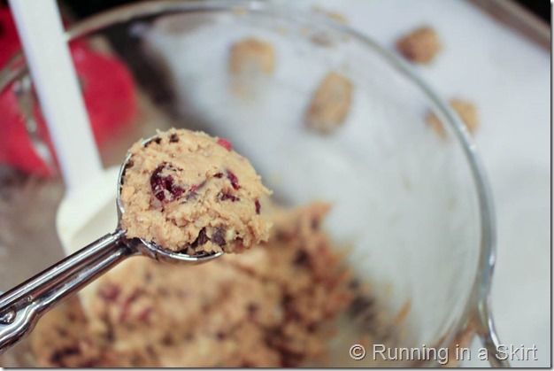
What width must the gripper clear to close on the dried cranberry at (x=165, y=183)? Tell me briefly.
Something like 1.0 cm.
